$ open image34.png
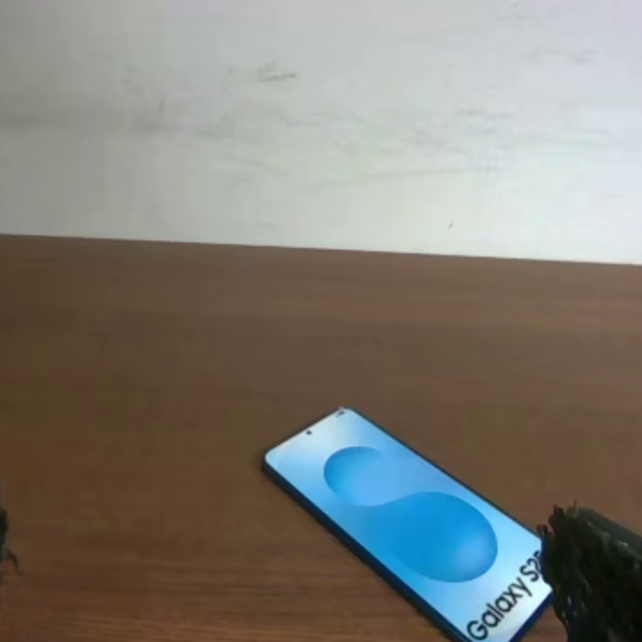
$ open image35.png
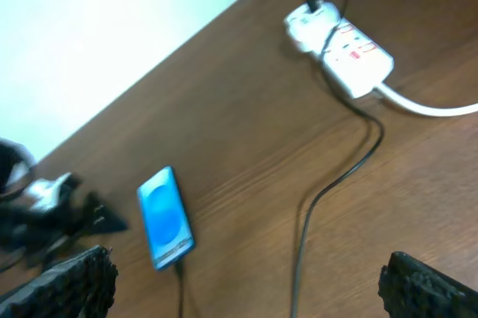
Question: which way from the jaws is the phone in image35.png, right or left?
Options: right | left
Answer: left

